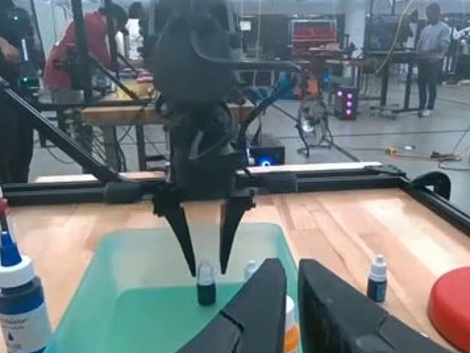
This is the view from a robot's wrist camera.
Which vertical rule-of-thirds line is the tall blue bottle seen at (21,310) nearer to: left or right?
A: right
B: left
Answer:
B
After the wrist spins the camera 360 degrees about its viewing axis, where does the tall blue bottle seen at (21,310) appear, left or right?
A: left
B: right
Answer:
A
